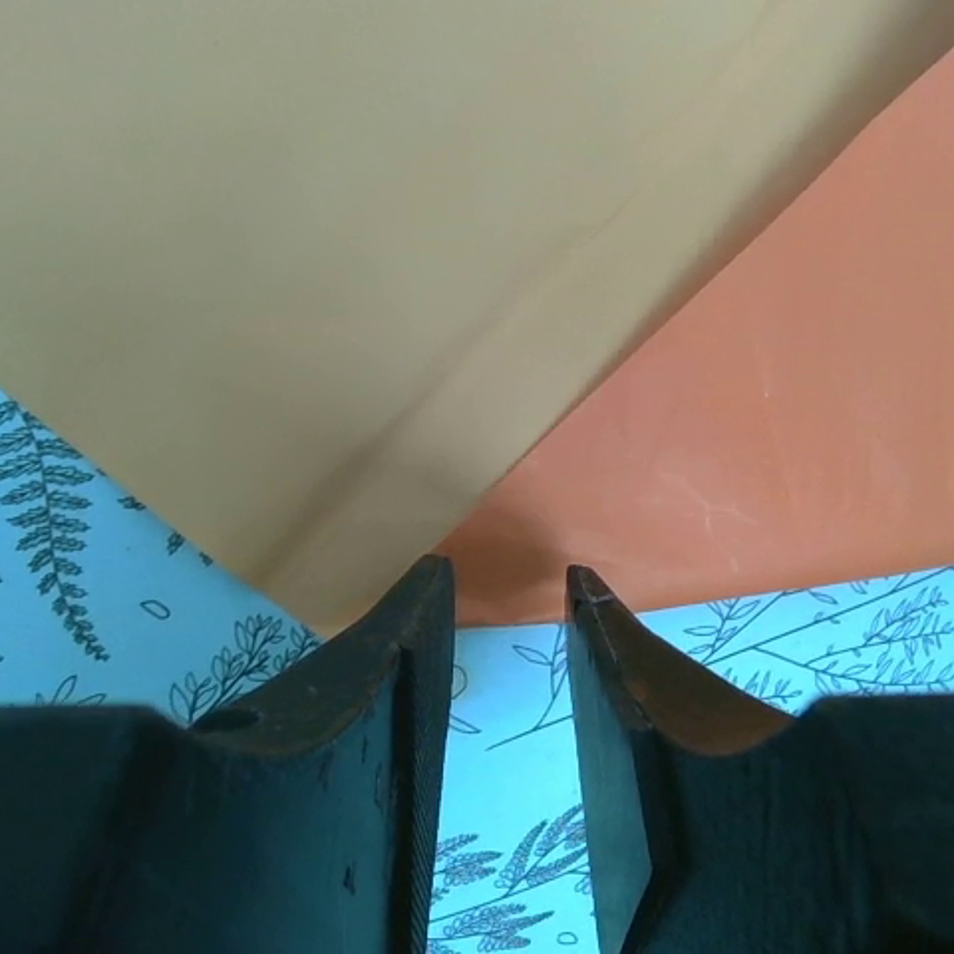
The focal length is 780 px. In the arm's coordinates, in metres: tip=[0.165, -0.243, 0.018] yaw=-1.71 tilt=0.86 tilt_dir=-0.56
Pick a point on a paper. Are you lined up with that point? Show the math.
Paper: at (901, 388)
Where the gripper would land if it went straight down: (489, 567)
Error right in the picture ≈ 0.108 m
Error up in the picture ≈ 0.036 m
Picture right, in the arm's axes = (cos(yaw), sin(yaw)) = (cos(-1.71), sin(-1.71)) = (-0.139, -0.990)
Picture up, in the arm's axes = (-sin(yaw), cos(yaw)) = (0.990, -0.139)
Move = error right · picture right + error up · picture up = 0.108 · (-0.139, -0.990) + 0.036 · (0.990, -0.139) = (0.021, -0.112) m
New position = tip + move = (0.165, -0.243) + (0.021, -0.112) = (0.186, -0.355) m
Distance to move = √(0.021² + (-0.112)²) = 0.114 m
Lined up (within 0.02 m)? 0.114 ≥ 0.02, so no
